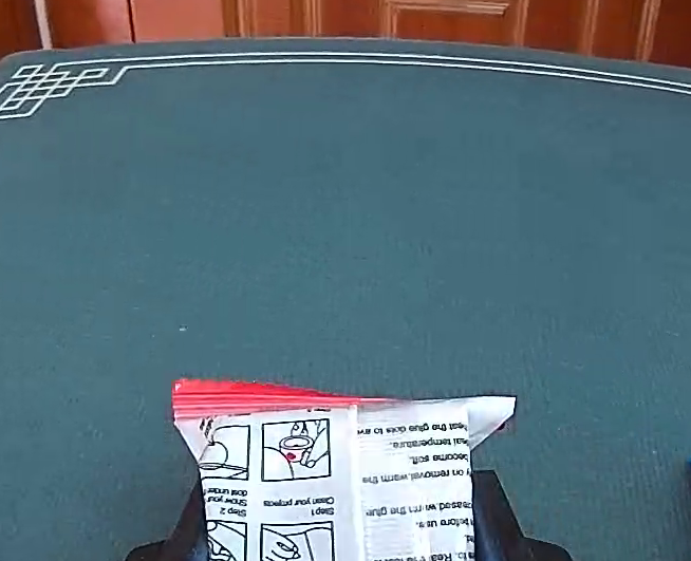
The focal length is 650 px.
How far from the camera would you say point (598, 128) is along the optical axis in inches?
12.37

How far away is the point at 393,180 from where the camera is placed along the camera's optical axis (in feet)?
0.898

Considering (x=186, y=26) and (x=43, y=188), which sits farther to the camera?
(x=186, y=26)

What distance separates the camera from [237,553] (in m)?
0.097

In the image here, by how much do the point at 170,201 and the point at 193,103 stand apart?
0.297 ft

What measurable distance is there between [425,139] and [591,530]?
198 mm

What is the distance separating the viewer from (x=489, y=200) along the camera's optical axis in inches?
10.37

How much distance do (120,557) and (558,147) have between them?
256 millimetres

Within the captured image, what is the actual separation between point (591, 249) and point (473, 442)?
153 millimetres

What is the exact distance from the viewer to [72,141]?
0.308 meters

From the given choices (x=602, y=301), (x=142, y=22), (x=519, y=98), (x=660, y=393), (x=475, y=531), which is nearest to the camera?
(x=475, y=531)

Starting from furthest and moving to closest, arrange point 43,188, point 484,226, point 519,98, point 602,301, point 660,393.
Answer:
point 519,98, point 43,188, point 484,226, point 602,301, point 660,393

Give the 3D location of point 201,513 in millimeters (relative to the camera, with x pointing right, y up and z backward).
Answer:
(-24, -38, -101)

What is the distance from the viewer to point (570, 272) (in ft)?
0.758

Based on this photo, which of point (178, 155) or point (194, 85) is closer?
point (178, 155)

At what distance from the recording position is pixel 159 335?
208 mm

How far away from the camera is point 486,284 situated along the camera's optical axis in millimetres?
226

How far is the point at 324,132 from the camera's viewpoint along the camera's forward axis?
305 millimetres

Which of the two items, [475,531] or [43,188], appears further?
[43,188]

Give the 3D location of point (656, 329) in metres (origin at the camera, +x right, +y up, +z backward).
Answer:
(0.109, -0.016, -0.210)

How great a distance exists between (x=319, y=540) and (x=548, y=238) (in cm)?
18.0

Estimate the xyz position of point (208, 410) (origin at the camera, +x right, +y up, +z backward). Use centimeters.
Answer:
(-2.6, -2.4, -11.8)

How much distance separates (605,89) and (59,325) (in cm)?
31.5
